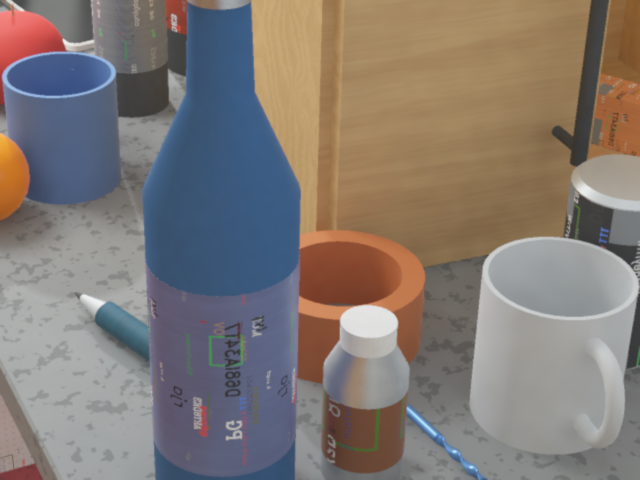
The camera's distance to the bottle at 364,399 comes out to 28.9 inches.
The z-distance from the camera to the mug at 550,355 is 30.1 inches.
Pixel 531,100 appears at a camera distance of 36.6 inches.
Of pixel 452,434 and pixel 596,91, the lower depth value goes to pixel 452,434.
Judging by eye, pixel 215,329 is 26.3 inches from the camera.
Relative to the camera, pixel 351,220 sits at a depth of 36.3 inches.
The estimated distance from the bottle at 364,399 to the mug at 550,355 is 4.3 inches.
